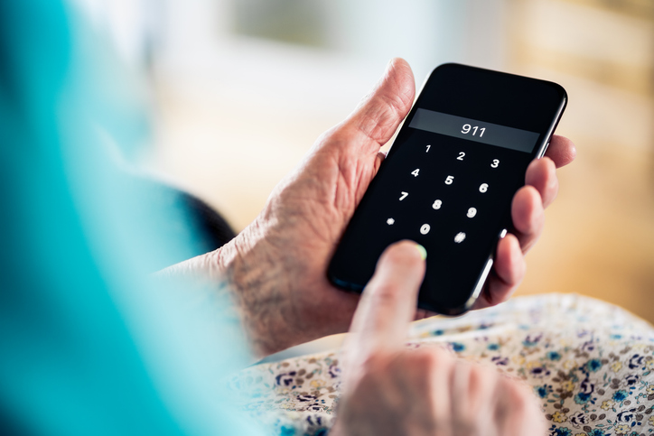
How about the black smartphone near (x=452, y=180), does it exceed 50 mm across?
yes
How long would the black smartphone near (x=452, y=180) be if I held it up to a ruler, in millimeters? A rough figure will do.
It comes to about 143 mm.
Estimate depth: the black smartphone near (x=452, y=180). (Unit: millimeters) A rough figure will do.
Maybe 466 mm.
